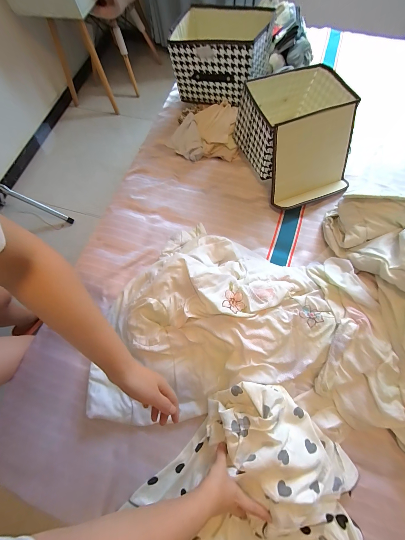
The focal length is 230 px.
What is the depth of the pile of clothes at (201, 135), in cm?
75.7
